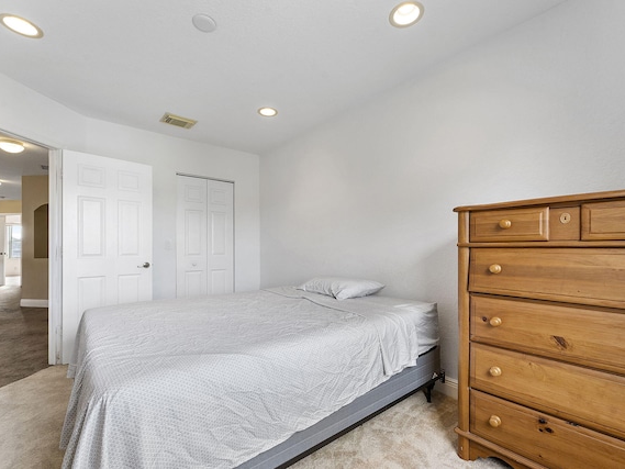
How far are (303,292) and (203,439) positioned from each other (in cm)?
175

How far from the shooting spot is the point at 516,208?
1.36 meters

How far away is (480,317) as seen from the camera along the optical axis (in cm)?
148

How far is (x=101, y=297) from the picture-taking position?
10.3ft

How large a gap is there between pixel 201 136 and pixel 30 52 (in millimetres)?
1723

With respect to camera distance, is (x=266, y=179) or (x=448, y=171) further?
(x=266, y=179)

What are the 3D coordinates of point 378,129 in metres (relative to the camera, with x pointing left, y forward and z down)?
(-0.62, 2.74, -0.99)

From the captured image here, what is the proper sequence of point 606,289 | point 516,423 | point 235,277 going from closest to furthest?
point 606,289 → point 516,423 → point 235,277

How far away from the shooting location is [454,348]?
7.08ft

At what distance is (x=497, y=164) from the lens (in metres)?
1.96

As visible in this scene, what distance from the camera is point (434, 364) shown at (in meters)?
2.11

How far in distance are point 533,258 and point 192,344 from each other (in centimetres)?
161

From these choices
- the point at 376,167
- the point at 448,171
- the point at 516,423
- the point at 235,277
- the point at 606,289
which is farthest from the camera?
the point at 235,277

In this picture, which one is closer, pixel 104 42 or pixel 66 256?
pixel 104 42

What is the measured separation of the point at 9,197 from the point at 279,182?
8502 mm

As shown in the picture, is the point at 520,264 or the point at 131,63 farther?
the point at 131,63

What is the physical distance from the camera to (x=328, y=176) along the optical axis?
3282mm

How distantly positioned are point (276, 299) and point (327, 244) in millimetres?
1027

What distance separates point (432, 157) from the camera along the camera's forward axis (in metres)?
2.32

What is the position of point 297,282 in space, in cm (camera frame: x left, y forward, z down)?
(18, 371, 61)

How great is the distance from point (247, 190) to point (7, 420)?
3.22m

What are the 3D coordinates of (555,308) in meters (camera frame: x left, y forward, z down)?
(-1.05, 1.24, 0.32)

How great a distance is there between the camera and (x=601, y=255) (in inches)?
44.5
